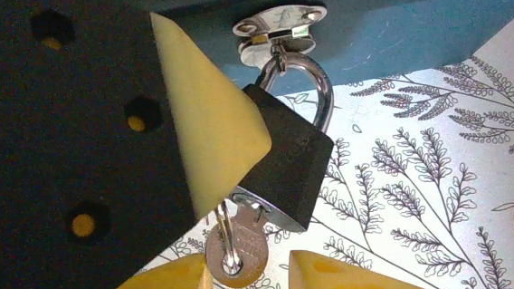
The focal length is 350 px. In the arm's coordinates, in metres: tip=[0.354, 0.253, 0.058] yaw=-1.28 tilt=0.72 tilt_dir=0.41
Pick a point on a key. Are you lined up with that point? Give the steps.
Key: at (236, 255)
Spot straight below the gripper: (250, 269)
Offset right in the image ≈ -0.002 m
Offset up in the image ≈ 0.005 m
Image right, in the arm's axes = (cos(yaw), sin(yaw)) = (cos(-1.28), sin(-1.28)) = (0.287, -0.958)
Image up, in the arm's axes = (-sin(yaw), cos(yaw)) = (0.958, 0.287)
Move = offset right · image right + offset up · image up = -0.002 · (0.287, -0.958) + 0.005 · (0.958, 0.287) = (0.004, 0.003) m
New position = tip + move = (0.354, 0.253) + (0.004, 0.003) = (0.358, 0.256) m
Distance to move = √(0.004² + 0.003²) = 0.005 m
Lined up (within 0.02 m)? 0.005 < 0.02, so yes
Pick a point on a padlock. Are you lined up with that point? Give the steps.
Padlock: at (289, 167)
Spot straight below the gripper: (250, 269)
Offset right in the image ≈ 0.012 m
Offset up in the image ≈ 0.025 m
Image right, in the arm's axes = (cos(yaw), sin(yaw)) = (cos(-1.28), sin(-1.28)) = (0.287, -0.958)
Image up, in the arm's axes = (-sin(yaw), cos(yaw)) = (0.958, 0.287)
Move = offset right · image right + offset up · image up = 0.012 · (0.287, -0.958) + 0.025 · (0.958, 0.287) = (0.027, -0.004) m
New position = tip + move = (0.354, 0.253) + (0.027, -0.004) = (0.381, 0.249) m
Distance to move = √(0.027² + (-0.004)²) = 0.027 m
Lined up (within 0.02 m)? 0.027 ≥ 0.02, so no
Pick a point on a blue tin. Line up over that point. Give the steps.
Blue tin: at (424, 18)
Spot straight below the gripper: (250, 269)
Offset right in the image ≈ 0.054 m
Offset up in the image ≈ 0.069 m
Image right, in the arm's axes = (cos(yaw), sin(yaw)) = (cos(-1.28), sin(-1.28)) = (0.287, -0.958)
Image up, in the arm's axes = (-sin(yaw), cos(yaw)) = (0.958, 0.287)
Move = offset right · image right + offset up · image up = 0.054 · (0.287, -0.958) + 0.069 · (0.958, 0.287) = (0.082, -0.032) m
New position = tip + move = (0.354, 0.253) + (0.082, -0.032) = (0.436, 0.221) m
Distance to move = √(0.082² + (-0.032)²) = 0.088 m
Lined up before the move (within 0.02 m)? 0.088 ≥ 0.02, so no
